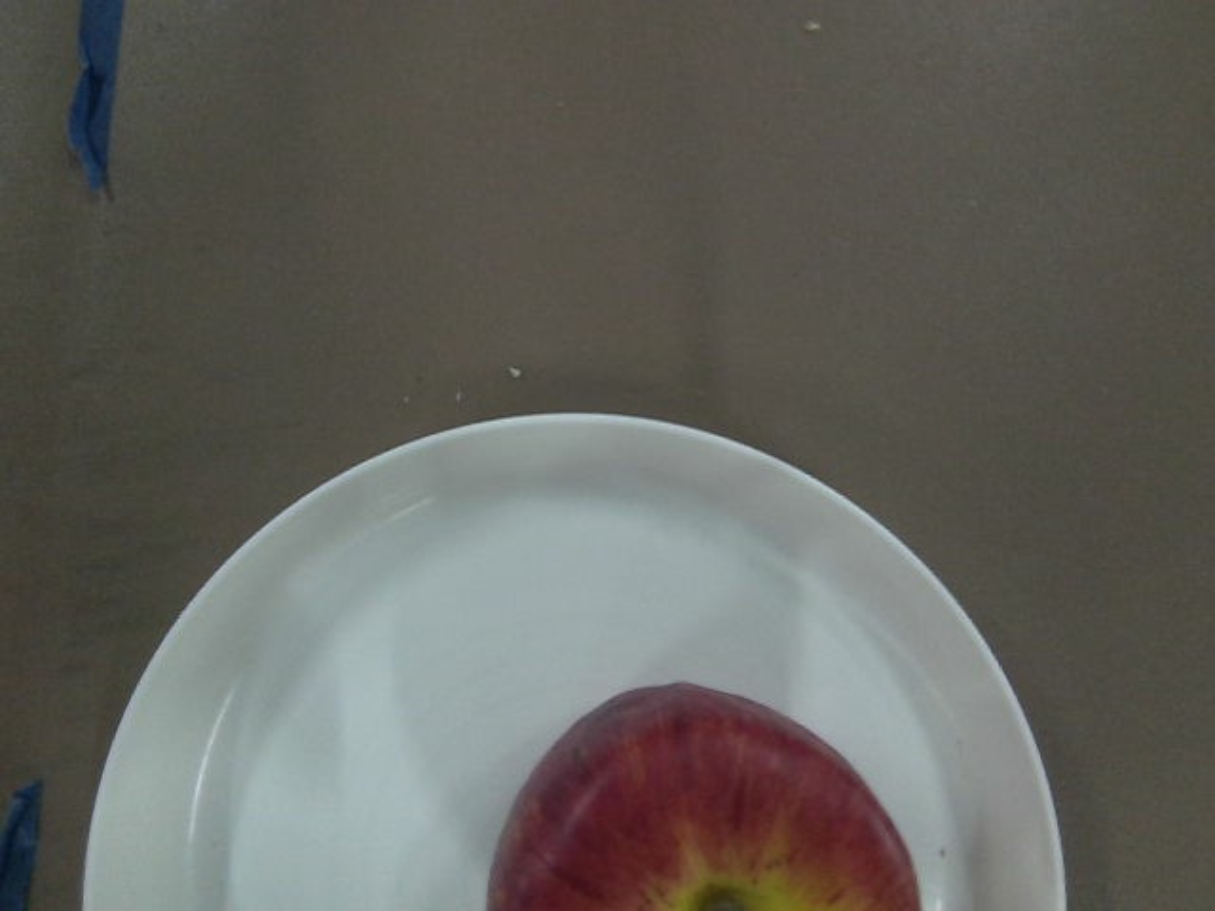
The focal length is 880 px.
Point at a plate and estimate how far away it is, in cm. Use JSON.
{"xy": [382, 648], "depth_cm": 18.2}
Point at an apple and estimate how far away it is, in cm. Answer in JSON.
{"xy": [703, 818], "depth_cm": 13.0}
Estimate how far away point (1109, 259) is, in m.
0.191
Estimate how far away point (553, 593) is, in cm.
18.2
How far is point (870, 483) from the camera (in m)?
0.188
